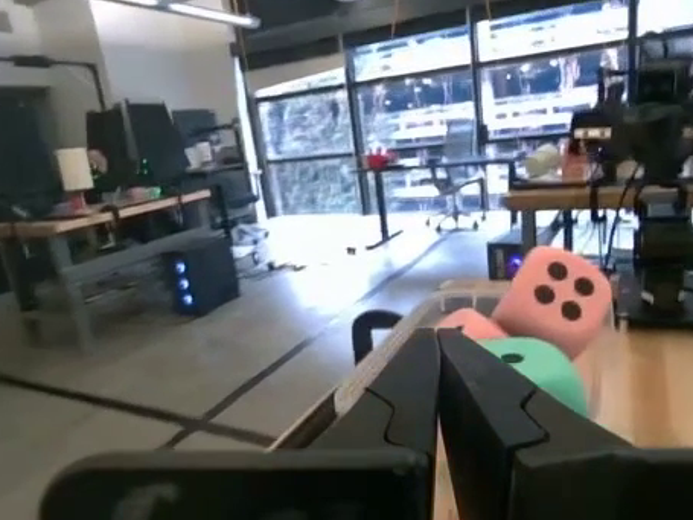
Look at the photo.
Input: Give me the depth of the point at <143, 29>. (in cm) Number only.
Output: 501.6
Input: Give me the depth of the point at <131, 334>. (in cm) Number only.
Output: 356.0
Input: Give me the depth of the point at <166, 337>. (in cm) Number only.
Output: 343.3
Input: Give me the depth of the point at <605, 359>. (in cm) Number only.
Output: 62.8
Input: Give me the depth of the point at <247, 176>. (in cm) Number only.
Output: 505.1
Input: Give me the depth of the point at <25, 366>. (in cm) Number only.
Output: 328.1
